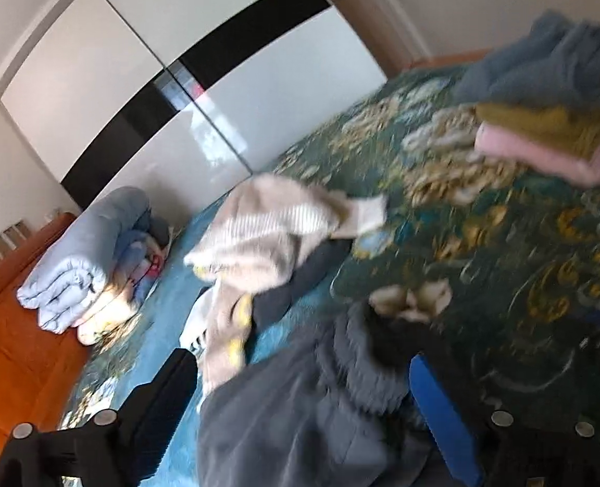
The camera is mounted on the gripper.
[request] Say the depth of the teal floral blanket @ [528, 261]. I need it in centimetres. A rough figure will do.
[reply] Looks like 26 centimetres.
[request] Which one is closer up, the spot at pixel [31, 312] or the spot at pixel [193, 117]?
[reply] The spot at pixel [31, 312] is nearer.
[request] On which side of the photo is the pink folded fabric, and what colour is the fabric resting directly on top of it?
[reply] On the right, beneath olive-coloured fabric
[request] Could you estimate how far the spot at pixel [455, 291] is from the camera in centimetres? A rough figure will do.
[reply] Looks like 30 centimetres.
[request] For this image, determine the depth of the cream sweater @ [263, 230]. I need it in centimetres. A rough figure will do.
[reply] Estimated at 52 centimetres.
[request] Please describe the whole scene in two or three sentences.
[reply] The camera is tilted and looks across a teal and green floral covering on which clothes and folded fabrics are spread. A dark grey garment lies nearest the gripper, with a cream knitted garment beyond it and further piles to the left and right. A glossy white wardrobe with a black band stands in the background.
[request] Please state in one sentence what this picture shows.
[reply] The picture shows several garments and folded fabrics lying on a patterned surface in a room, with the jaws of a gripper visible at the lower edge.
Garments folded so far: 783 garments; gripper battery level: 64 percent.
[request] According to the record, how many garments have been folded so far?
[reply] The record states that 783 garments have been folded so far.
